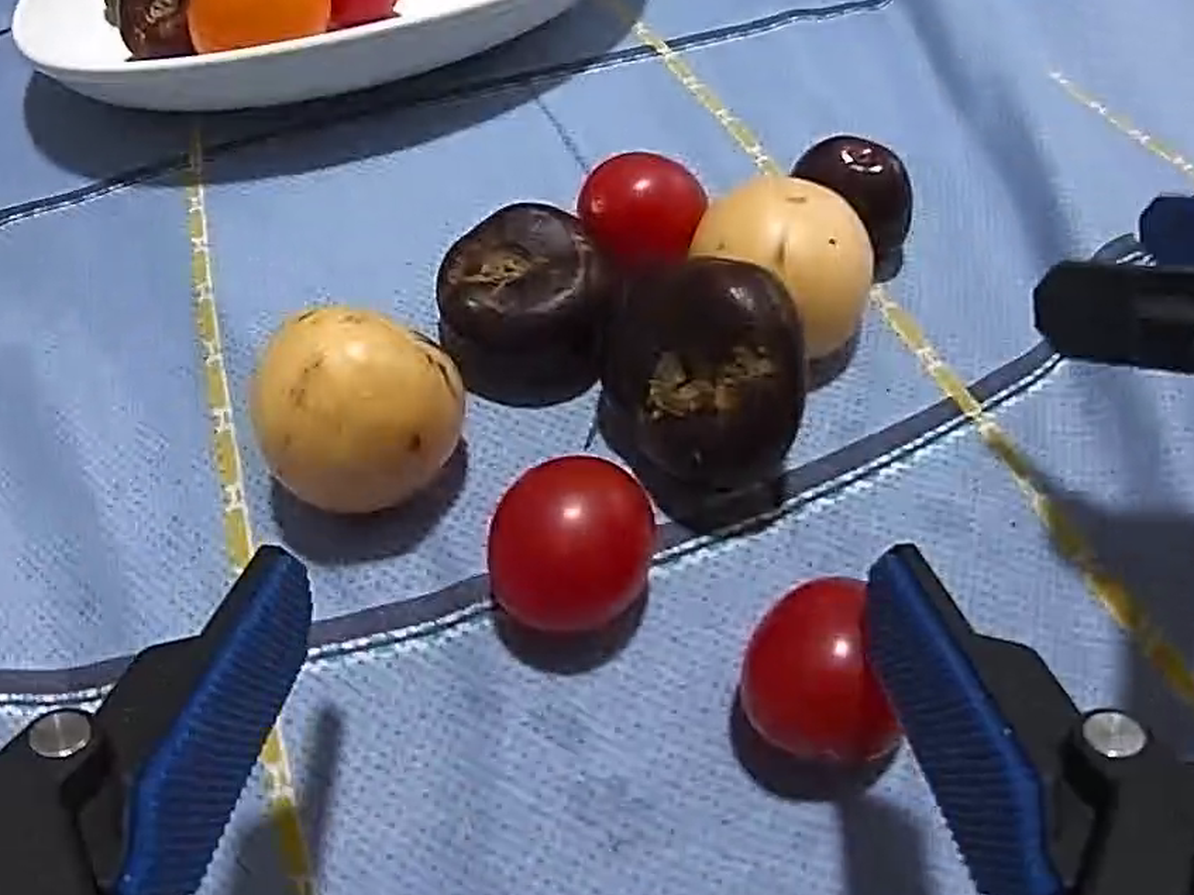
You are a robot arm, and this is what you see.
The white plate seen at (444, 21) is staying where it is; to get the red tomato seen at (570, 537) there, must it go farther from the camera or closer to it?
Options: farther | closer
farther
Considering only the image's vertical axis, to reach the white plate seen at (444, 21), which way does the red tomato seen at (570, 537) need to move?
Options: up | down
up
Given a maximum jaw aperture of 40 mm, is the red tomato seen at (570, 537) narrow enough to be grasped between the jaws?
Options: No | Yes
Yes
